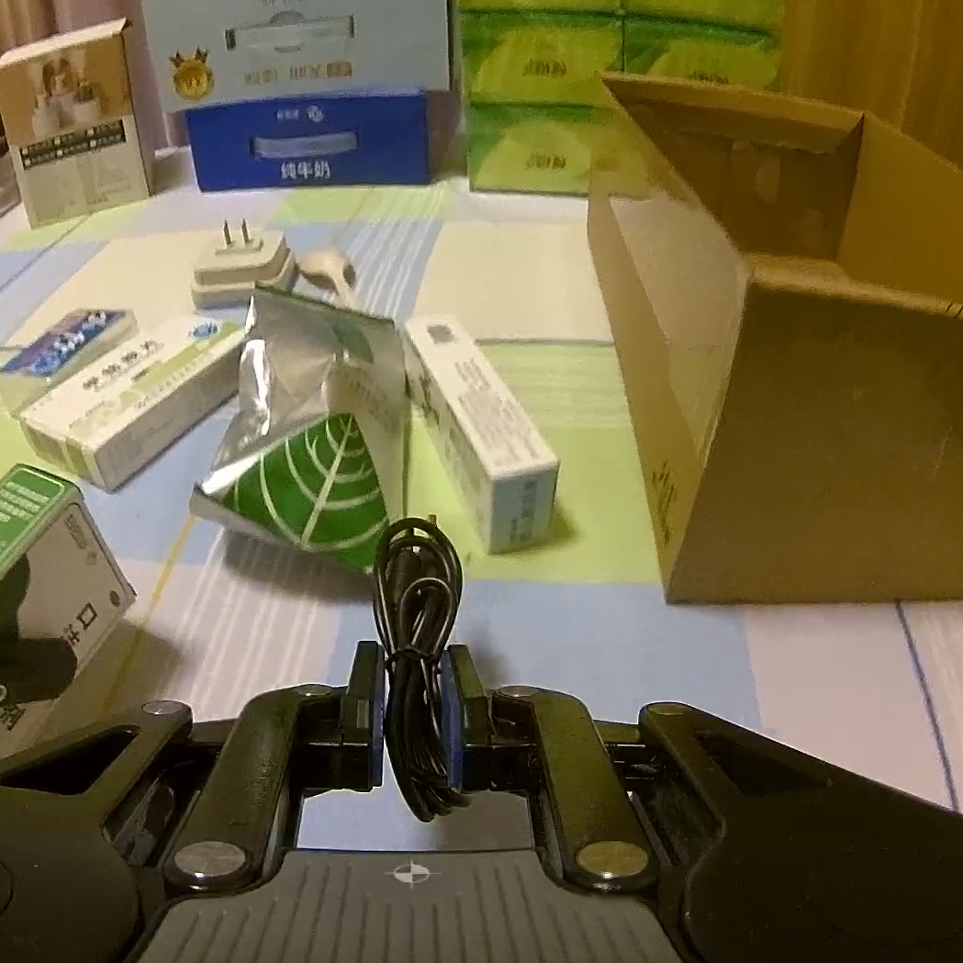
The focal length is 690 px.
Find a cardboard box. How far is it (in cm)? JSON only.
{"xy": [302, 28], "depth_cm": 47.3}
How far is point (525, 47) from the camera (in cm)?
45.2
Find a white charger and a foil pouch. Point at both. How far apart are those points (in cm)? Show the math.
White charger: at (226, 274), depth ≈ 40.9 cm
Foil pouch: at (307, 464), depth ≈ 24.8 cm
Difference across the image ≈ 15.1 cm
Depth difference = 40.9 - 24.8 = 16.1 cm
Distance = √(difference across the image² + depth difference²) = √(15.1² + 16.1²) = 22.1 cm
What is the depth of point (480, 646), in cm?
23.1
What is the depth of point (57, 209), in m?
0.577
